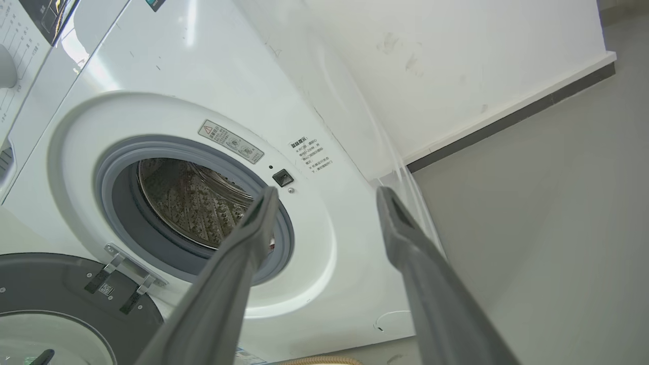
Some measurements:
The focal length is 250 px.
which is deeper point <290, 99> or point <82, 175>
point <82, 175>
Would you say point <563, 340> lies more than 20 cm from where the camera is? Yes or no?
Yes.
What distance separates point <563, 340> from point <395, 333>? In centimetres, please.
29.0
What's the distance from my viewpoint to point <586, 209>? In centimetres, please.
50.8
